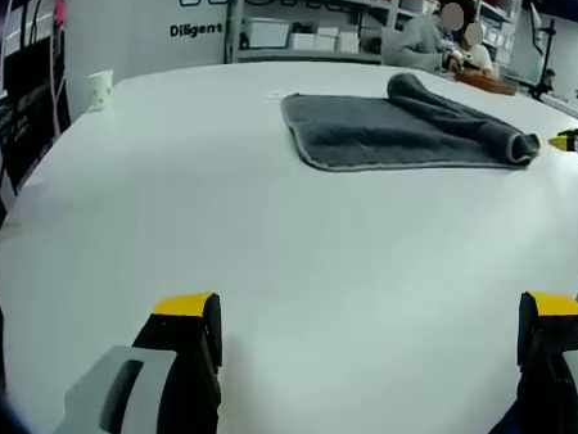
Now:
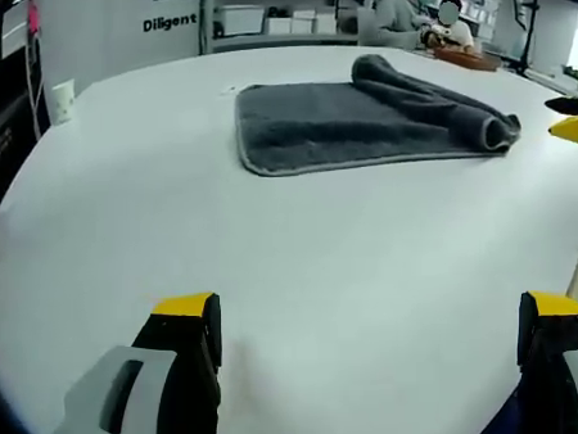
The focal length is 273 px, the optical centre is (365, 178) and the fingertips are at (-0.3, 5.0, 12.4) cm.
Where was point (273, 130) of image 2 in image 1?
[331, 131]
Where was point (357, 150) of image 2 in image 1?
[403, 155]
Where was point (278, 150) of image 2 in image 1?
[334, 150]
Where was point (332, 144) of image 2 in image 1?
[380, 148]
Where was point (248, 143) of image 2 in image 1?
[307, 141]
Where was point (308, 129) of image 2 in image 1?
[363, 132]
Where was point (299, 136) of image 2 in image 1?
[353, 139]
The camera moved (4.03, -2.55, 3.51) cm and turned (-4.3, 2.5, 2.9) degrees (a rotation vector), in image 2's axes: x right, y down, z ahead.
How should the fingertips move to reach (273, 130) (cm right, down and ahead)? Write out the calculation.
In image 1: (331, 131)
Lens distortion: too large to triangulate
Depth ≈ 29.5 cm
Right of the camera ≈ -10.5 cm
Down from the camera ≈ -5.5 cm
Offset = (right, down, depth) - fingertips = (-10.5, -5.5, 29.5) - (-0.3, 5.0, 12.4) = (-10.2, -10.5, 17.1) cm
Is that point where the fingertips would close? no
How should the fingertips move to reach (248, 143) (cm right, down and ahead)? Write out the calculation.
In image 1: (307, 141)
Lens distortion: too large to triangulate
Depth ≈ 27.8 cm
Right of the camera ≈ -12.8 cm
Down from the camera ≈ -3.8 cm
Offset = (right, down, depth) - fingertips = (-12.8, -3.8, 27.8) - (-0.3, 5.0, 12.4) = (-12.5, -8.8, 15.4) cm
Is that point where the fingertips would close? no
